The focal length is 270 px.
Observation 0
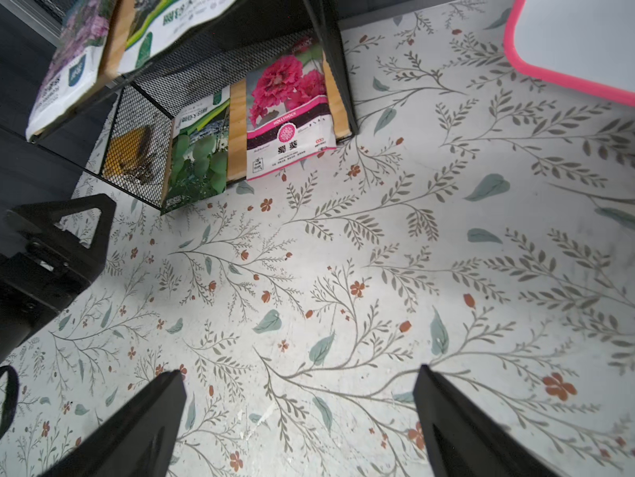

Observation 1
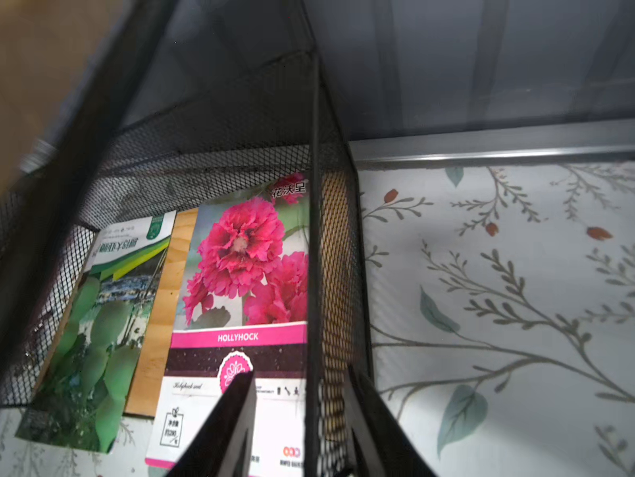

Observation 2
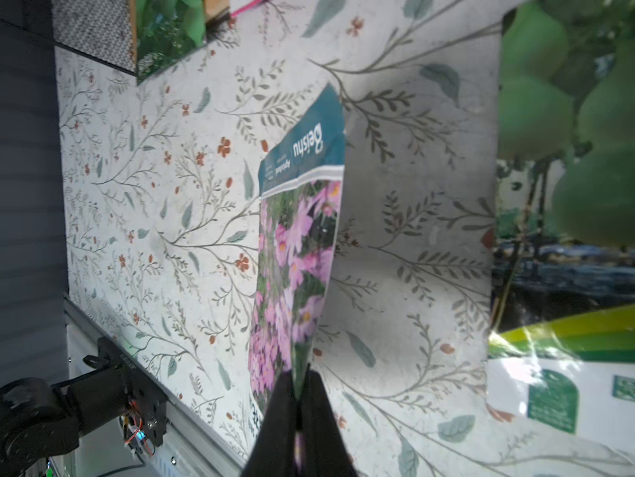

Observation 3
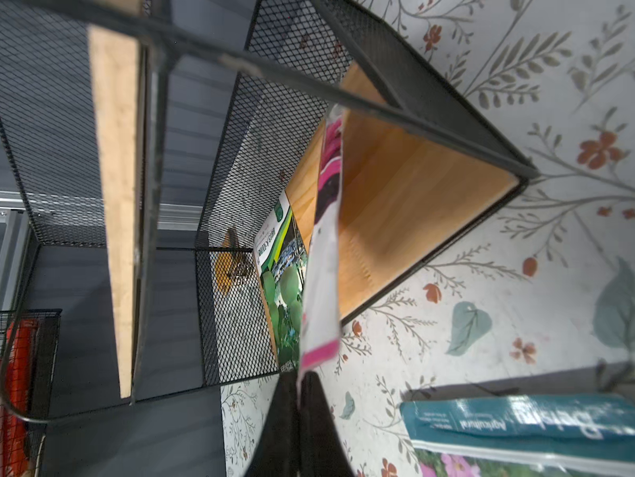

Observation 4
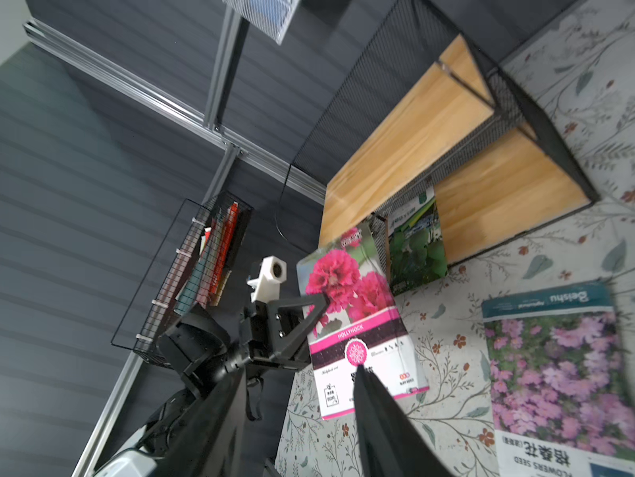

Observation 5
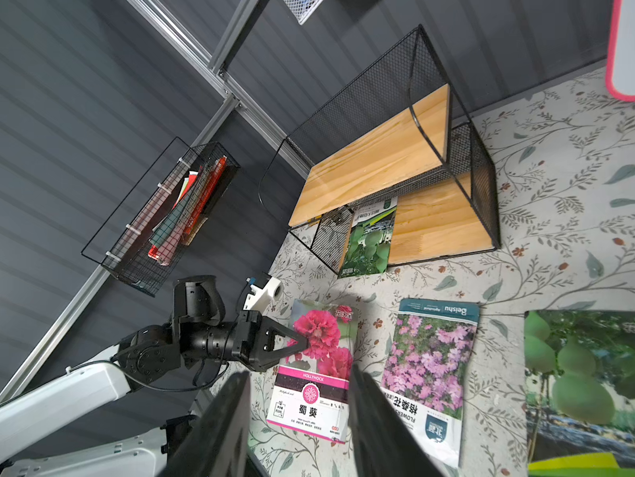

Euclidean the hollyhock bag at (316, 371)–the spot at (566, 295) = 0.311 metres
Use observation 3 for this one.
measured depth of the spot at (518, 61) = 0.141 metres
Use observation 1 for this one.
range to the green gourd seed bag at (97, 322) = 0.215 metres
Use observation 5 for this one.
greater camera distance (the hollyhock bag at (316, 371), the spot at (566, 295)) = the hollyhock bag at (316, 371)
